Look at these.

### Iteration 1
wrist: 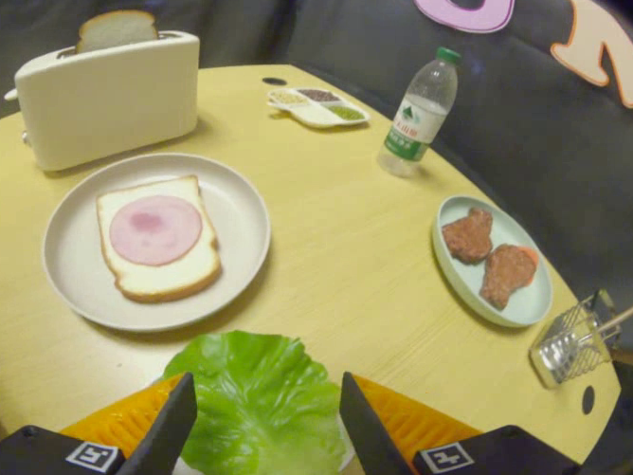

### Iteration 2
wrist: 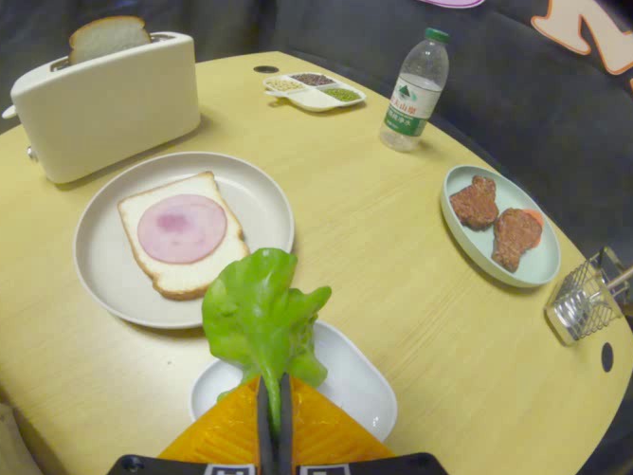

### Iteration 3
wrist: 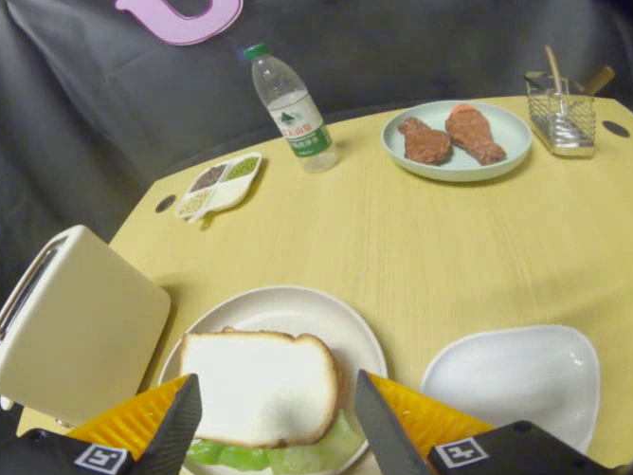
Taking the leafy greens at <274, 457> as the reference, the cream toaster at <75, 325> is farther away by 4.8 centimeters.
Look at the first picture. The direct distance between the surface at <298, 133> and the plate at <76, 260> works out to 36.7 centimeters.
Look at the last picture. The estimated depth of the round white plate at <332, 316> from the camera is 25.2 centimeters.
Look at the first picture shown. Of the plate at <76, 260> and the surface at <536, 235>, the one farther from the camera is the surface at <536, 235>.
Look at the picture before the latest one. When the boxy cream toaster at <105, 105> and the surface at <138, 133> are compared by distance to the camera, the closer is the boxy cream toaster at <105, 105>.
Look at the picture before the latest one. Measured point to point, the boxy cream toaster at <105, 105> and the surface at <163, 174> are 11.6 centimeters apart.
